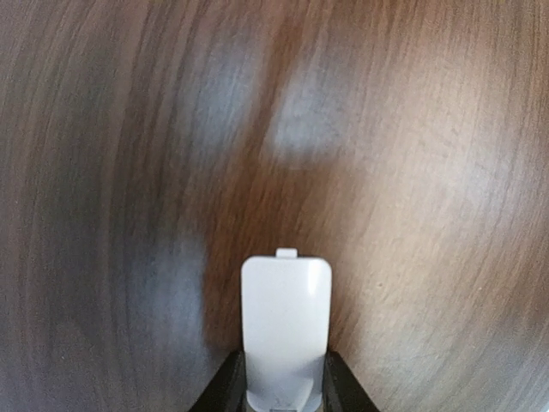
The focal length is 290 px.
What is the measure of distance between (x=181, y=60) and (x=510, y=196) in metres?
0.12

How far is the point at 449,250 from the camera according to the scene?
0.283ft

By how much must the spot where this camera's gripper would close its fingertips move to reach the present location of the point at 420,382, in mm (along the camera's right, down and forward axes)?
(56, 16, 3)

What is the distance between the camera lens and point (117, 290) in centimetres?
9.2

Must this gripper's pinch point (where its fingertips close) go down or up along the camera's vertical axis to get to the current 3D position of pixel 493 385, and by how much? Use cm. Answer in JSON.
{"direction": "down", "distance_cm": 3.0}

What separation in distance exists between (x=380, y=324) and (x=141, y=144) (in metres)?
0.10

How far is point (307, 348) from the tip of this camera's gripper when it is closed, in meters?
0.01

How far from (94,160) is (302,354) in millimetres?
96

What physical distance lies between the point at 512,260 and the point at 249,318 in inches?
3.96

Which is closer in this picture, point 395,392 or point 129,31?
point 129,31

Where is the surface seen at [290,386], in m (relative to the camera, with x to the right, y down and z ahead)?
(0.003, 0.059, 0.087)

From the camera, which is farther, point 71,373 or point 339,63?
point 71,373

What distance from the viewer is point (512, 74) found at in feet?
0.24

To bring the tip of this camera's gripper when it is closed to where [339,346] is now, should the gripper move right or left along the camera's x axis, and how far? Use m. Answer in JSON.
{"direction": "right", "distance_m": 0.019}

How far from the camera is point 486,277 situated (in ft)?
0.29

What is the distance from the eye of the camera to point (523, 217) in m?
0.08

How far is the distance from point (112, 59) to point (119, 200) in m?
0.05

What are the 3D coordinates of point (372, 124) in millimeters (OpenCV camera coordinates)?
(27, -27, 80)

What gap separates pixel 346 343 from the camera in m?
0.09

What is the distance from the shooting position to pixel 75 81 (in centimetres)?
8.0

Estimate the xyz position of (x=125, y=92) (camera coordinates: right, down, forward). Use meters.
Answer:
(-0.052, -0.041, 0.080)

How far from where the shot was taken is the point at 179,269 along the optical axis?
0.09 meters

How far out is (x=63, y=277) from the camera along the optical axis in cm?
9.2
